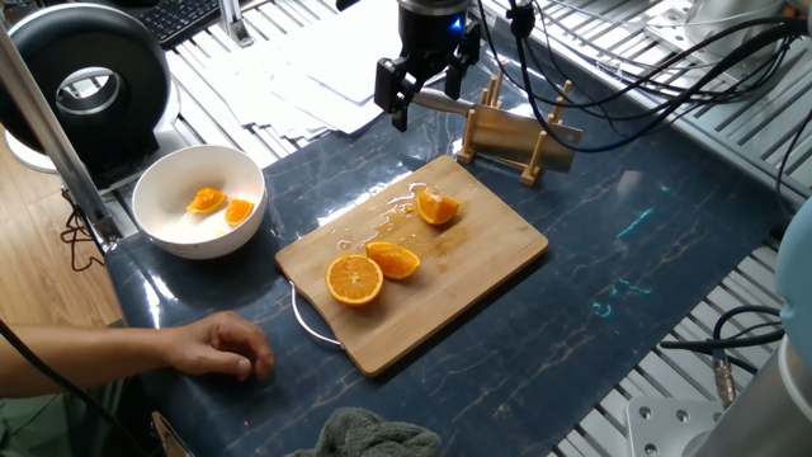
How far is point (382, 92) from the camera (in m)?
0.68
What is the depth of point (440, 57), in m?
0.68
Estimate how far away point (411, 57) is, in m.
0.65
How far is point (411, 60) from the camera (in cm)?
65.4
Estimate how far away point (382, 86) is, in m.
0.67
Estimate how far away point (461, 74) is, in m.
0.73
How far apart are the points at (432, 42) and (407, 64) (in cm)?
4.0
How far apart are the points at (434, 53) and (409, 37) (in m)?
0.04
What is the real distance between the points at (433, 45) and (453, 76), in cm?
11.4
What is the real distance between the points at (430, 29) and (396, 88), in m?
0.08
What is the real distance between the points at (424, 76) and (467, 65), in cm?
8.8
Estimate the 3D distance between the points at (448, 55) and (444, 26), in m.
0.06
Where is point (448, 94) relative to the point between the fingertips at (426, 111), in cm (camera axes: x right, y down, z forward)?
2.9, -2.5, 1.9
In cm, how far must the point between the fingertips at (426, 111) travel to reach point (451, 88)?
4.5
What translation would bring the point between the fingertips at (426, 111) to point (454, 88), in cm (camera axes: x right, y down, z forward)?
3.6, -3.0, 0.2
